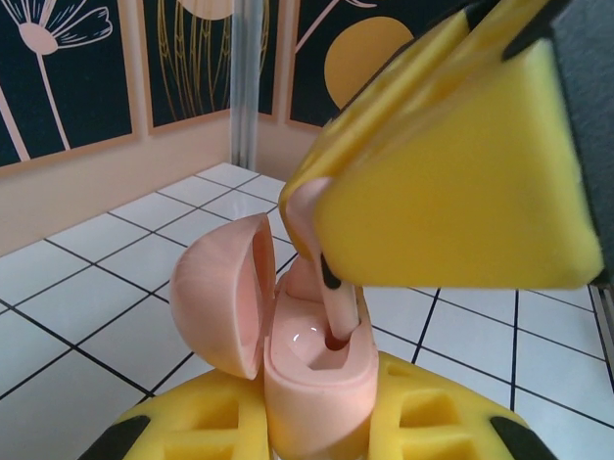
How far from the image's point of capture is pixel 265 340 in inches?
2.79

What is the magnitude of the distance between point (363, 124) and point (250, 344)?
0.164 feet

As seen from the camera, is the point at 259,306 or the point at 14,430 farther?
the point at 14,430

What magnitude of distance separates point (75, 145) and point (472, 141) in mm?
595

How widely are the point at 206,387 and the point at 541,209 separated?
62 mm

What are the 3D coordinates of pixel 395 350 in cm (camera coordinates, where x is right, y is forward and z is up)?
(9.6, 42.1, -13.2)

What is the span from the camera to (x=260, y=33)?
74.9 centimetres

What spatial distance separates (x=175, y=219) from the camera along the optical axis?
1.998ft

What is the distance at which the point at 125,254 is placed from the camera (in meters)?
0.52

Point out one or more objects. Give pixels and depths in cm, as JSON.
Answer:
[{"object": "socket", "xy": [310, 349], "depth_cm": 7.3}, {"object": "open charging case", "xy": [313, 384], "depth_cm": 6.0}]

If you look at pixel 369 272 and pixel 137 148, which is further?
pixel 137 148

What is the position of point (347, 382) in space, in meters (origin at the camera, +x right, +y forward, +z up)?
(0.006, 0.061, -0.024)

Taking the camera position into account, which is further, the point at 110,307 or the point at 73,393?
the point at 110,307

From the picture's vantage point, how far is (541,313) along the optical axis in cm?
50.8

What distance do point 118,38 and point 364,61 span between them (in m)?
0.40

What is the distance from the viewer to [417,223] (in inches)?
2.22

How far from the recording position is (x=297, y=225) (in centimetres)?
7.2

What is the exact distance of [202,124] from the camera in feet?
2.44
